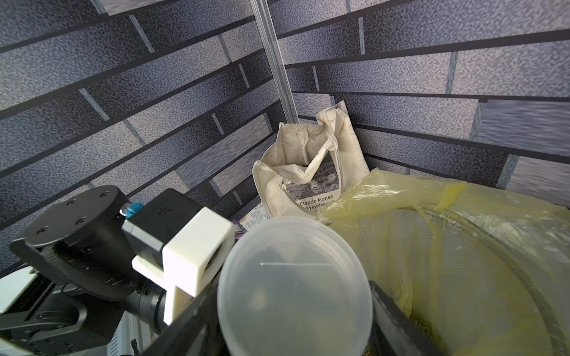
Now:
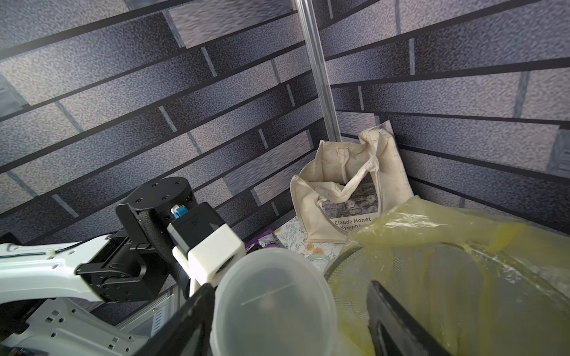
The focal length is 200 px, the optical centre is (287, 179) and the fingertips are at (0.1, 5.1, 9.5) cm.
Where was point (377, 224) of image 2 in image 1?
[345, 198]
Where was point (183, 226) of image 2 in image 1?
[147, 220]
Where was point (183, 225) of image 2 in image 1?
[147, 219]
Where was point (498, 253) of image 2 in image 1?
[443, 210]
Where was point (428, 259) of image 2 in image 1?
[388, 225]
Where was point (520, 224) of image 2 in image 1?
[464, 183]
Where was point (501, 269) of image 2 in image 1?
[446, 224]
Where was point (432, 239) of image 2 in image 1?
[393, 206]
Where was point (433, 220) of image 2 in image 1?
[394, 188]
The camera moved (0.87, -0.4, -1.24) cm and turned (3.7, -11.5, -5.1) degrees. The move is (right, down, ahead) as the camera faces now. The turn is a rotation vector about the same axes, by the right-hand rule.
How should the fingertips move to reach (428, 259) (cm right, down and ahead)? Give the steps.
Same point in image 1: (388, 225)
Lens distortion: small
Without the rotation = (388, 225) rotated by (-3.7, 11.5, 5.1) degrees = (442, 258)
Shift in x = 442 − 428 = 14 px
Pixels from centre = 442 − 287 = 155 px
Depth = (focal length × move right − pixels from centre × move ahead) ÷ shift = (200 × 0.87 − 155 × (-1.24)) ÷ 14 = (174 − (-192.2)) ÷ 14 = 366.2 ÷ 14 = 26.2 cm
Right of the camera ≈ 18.5 cm
Down from the camera ≈ 9.8 cm
Offset = (right, down, depth) − fingertips = (18.5, 9.8, 26.2) − (0.1, 5.1, 9.5) = (18.4, 4.7, 16.7) cm
Would the fingertips close on that exact spot? no
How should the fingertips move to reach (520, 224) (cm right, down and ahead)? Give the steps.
Same point in image 1: (464, 183)
Lens distortion: small
Without the rotation = (464, 183) rotated by (-3.7, 11.5, 5.1) degrees = (552, 220)
Shift in x = 552 − 520 = 32 px
Pixels from centre = 552 − 287 = 265 px
Depth = (focal length × move right − pixels from centre × move ahead) ÷ shift = (200 × 0.87 − 265 × (-1.24)) ÷ 32 = (174 − (-328.6)) ÷ 32 = 502.6 ÷ 32 = 15.7 cm
Right of the camera ≈ 18.4 cm
Down from the camera ≈ 3.3 cm
Offset = (right, down, depth) − fingertips = (18.4, 3.3, 15.7) − (0.1, 5.1, 9.5) = (18.3, -1.8, 6.2) cm
Would the fingertips close on that exact spot? no
